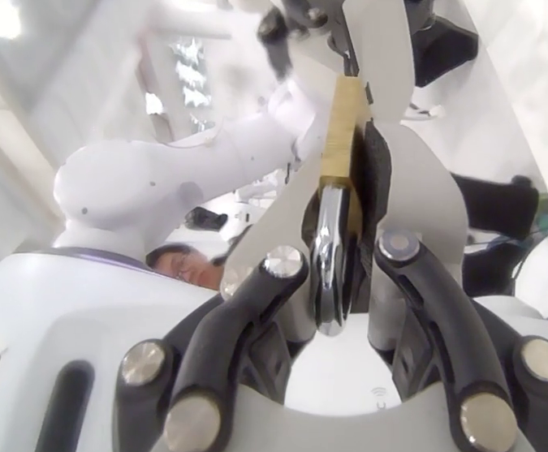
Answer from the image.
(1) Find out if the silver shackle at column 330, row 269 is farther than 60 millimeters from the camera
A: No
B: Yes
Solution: B
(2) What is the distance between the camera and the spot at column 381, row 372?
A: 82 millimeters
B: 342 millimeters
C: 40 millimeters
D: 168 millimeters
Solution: B
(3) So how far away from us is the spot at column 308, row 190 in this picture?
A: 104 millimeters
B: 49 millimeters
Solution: A
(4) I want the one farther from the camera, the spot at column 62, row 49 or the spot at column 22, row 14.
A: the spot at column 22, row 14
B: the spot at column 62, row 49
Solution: B
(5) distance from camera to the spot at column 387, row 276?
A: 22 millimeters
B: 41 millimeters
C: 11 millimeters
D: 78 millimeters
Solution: D
